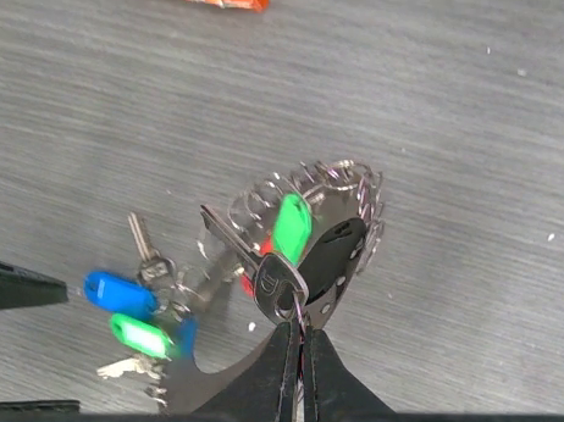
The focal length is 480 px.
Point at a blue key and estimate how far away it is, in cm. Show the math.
Position in the image: (110, 293)
Edges: (85, 282), (155, 310)
Size in the image = sqrt((155 - 85)^2 + (310 - 282)^2) = 75 px
True size: about 4.5 cm
Depth = focal length * true size / size in the image = 480 * 4.5 / 75 = 28.8 cm
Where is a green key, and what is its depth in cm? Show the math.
Position in the image: (134, 333)
Edges: (110, 324), (175, 350)
Size in the image = sqrt((175 - 110)^2 + (350 - 324)^2) = 70 px
True size: about 4.3 cm
Depth = focal length * true size / size in the image = 480 * 4.3 / 70 = 29.5 cm
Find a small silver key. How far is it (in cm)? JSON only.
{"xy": [278, 284], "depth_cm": 14.9}
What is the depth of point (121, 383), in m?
0.293
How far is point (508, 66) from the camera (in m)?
0.258
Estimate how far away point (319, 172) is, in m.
0.270
